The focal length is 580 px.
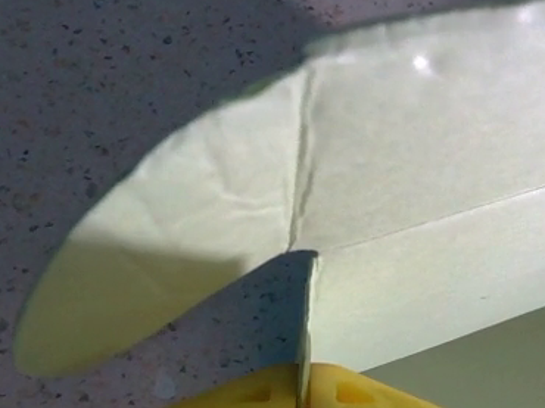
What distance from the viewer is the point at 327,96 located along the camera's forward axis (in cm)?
6.3

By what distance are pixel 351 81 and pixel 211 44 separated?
6.58 inches

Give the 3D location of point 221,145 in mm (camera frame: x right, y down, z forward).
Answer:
(-6, -7, 66)

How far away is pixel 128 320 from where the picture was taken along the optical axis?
99 millimetres

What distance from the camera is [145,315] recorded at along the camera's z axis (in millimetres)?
99

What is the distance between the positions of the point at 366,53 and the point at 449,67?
12mm

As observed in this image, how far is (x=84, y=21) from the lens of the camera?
0.21 m

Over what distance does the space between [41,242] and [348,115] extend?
0.511 feet

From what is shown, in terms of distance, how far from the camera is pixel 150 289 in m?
0.09

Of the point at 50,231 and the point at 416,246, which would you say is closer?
the point at 416,246

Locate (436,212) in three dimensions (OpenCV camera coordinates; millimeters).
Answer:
(28, 1, 96)

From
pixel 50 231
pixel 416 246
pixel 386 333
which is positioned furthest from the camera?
pixel 50 231

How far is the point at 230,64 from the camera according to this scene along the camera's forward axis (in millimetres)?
219

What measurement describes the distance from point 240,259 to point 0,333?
13.1cm

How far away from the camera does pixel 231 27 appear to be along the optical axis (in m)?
0.22

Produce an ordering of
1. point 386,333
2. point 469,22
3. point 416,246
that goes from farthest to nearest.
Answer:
point 386,333
point 416,246
point 469,22

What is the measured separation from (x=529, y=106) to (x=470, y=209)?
1.05 inches

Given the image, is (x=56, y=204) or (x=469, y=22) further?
(x=56, y=204)

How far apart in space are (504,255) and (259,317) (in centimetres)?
10.4

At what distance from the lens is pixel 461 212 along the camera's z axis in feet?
0.32

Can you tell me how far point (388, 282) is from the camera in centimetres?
11.8

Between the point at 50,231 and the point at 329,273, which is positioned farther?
the point at 50,231

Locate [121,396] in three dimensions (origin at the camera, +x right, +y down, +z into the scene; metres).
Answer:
(-0.050, 0.064, 0.193)
